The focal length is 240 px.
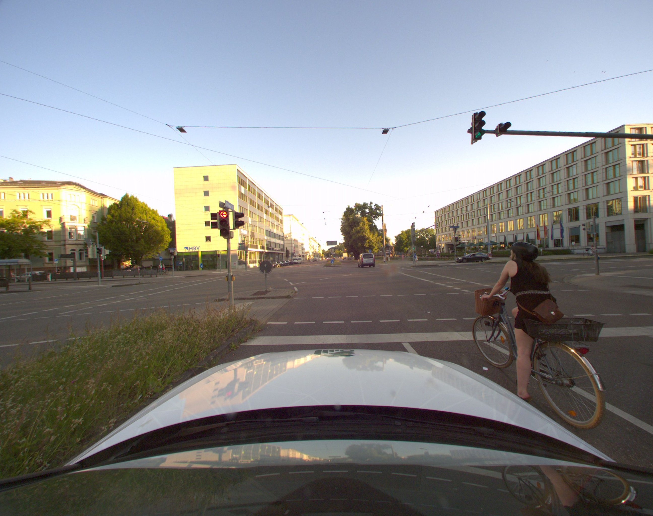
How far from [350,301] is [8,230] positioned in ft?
194

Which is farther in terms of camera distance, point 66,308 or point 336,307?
point 66,308

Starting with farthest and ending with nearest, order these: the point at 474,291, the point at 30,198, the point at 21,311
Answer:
the point at 30,198 → the point at 21,311 → the point at 474,291

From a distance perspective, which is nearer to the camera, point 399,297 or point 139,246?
point 399,297

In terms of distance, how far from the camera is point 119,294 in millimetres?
14890

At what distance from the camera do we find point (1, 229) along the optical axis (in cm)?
4220

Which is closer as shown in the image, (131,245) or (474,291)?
(474,291)

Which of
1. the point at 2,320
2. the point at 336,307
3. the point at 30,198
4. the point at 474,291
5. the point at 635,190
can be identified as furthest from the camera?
the point at 30,198

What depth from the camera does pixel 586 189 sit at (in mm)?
51119

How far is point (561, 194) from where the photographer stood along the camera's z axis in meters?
56.7

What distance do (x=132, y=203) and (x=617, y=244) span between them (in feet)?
310

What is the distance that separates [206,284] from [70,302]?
676cm

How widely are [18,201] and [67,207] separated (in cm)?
694

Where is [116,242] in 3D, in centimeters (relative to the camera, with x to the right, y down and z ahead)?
(-3833, -246, 4364)

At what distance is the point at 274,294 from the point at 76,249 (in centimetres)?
5562

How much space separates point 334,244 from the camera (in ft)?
152

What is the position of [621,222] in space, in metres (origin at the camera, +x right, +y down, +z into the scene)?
(53.56, -6.13, 45.08)

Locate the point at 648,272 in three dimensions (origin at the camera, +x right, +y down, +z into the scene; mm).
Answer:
(17684, 902, 13593)

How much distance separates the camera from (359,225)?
2683 inches

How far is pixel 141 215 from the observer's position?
156 ft

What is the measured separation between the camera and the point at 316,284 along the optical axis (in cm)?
1460

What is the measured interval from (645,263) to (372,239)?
4086 centimetres

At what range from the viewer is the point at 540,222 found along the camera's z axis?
206ft
